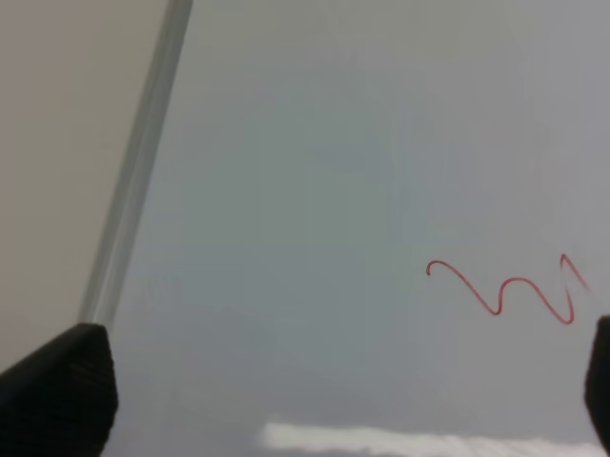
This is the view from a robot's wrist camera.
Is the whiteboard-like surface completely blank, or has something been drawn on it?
Marked with a wavy line
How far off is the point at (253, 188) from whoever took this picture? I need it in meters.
Estimated at 0.421 metres.
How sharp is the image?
The image is somewhat soft and slightly blurry.
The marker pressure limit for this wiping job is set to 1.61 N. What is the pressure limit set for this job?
The limit is set to 1.61 N.
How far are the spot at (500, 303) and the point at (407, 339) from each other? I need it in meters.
That's roughly 0.071 metres.
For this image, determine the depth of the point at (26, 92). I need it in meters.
The camera is 0.471 metres from the point at (26, 92).
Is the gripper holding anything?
No, nothing can be seen held between the dark gripper tips.
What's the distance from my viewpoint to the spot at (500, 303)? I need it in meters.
I'd estimate 0.381 metres.
